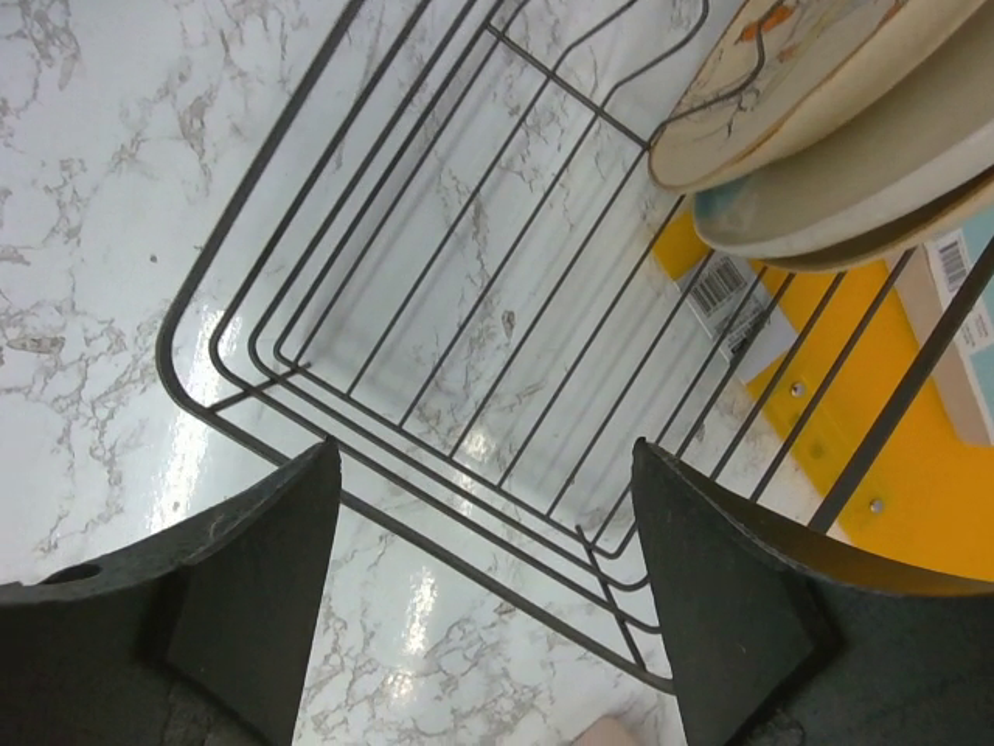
fingertip plane to the dish rack at (x=451, y=302) (centimetres) = 16
fingertip-to-dish rack at (x=451, y=302) lateral offset (centimetres; use signs: + is right) = -2
